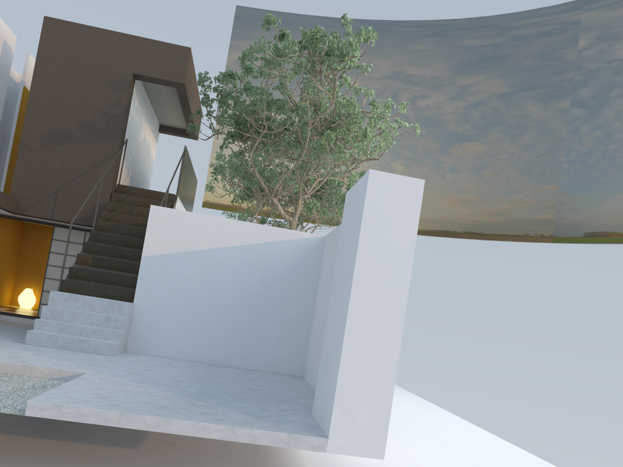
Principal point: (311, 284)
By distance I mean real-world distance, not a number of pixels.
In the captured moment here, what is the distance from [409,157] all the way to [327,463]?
1721 cm

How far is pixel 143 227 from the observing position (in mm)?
9736

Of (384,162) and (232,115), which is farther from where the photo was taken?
(384,162)

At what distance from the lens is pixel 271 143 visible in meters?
10.9

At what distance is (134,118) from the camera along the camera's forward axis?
1104 centimetres

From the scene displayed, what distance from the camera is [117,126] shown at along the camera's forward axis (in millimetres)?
10195

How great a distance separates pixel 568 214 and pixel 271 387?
50.5 feet

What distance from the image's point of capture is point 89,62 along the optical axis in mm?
10169

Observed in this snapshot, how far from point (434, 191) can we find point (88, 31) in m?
14.2

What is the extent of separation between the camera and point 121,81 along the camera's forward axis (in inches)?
403

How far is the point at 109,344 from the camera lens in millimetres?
7268

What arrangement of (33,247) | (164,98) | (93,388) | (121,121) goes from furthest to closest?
(33,247) > (164,98) > (121,121) > (93,388)

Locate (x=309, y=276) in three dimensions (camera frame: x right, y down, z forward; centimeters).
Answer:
(-3, -12, 844)

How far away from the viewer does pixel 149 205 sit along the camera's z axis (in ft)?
33.6

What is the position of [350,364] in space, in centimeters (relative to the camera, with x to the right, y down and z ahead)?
(32, 66, 440)

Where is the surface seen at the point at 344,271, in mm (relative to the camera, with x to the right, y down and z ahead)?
(295, -116, 4869)

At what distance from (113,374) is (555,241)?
54.8ft

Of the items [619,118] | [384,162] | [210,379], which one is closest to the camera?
[210,379]

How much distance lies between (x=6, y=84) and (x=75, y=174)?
3015mm

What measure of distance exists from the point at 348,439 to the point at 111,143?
8.12 metres

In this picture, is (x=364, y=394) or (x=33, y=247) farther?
(x=33, y=247)

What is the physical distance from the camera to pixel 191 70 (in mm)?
11044
